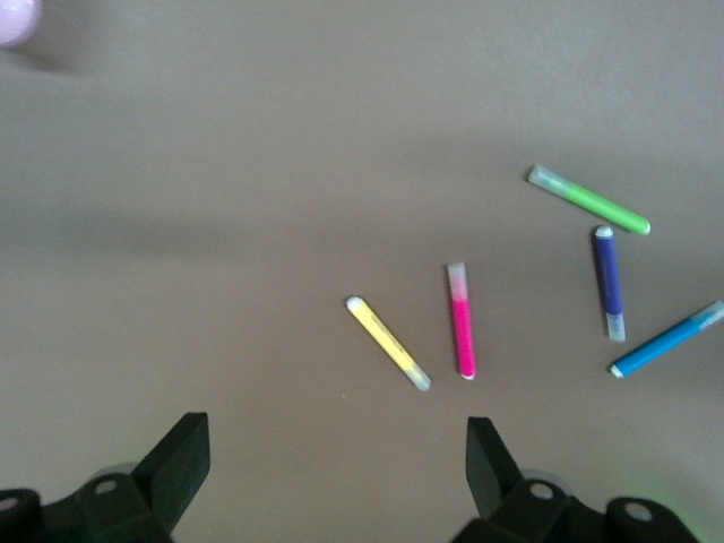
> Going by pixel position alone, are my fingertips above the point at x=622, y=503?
yes
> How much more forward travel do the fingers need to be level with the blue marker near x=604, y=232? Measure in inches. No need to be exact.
10in
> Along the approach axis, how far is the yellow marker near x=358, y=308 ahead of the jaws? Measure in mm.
256mm
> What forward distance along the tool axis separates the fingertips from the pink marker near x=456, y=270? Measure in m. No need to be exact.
0.26m
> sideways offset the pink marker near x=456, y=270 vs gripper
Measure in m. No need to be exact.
right by 0.10m
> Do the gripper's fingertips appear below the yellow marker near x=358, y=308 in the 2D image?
yes
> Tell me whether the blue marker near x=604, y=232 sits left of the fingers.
no
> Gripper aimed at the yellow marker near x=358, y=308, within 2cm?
yes
